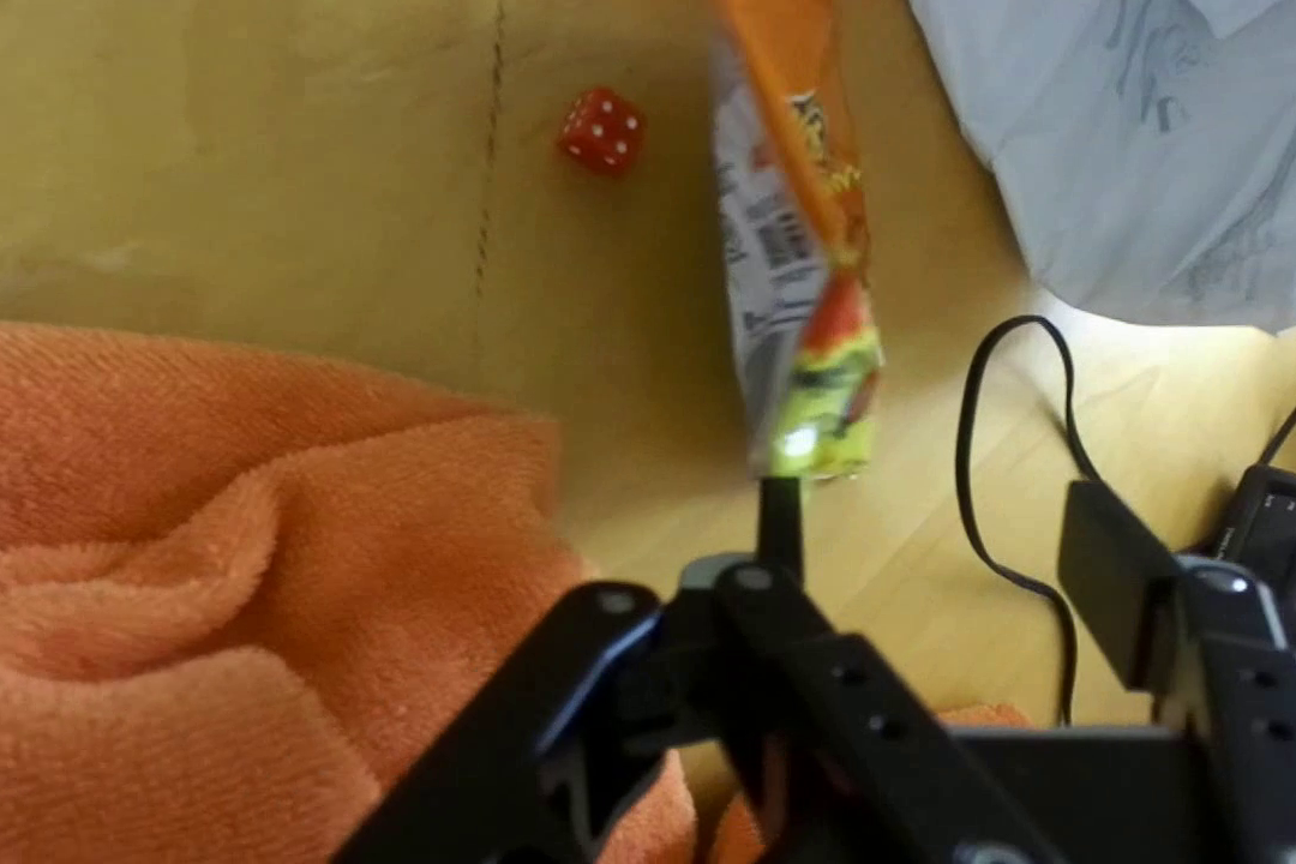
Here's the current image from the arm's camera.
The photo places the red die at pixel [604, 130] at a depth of 8.6 inches.
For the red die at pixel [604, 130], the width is 0.8 inches.
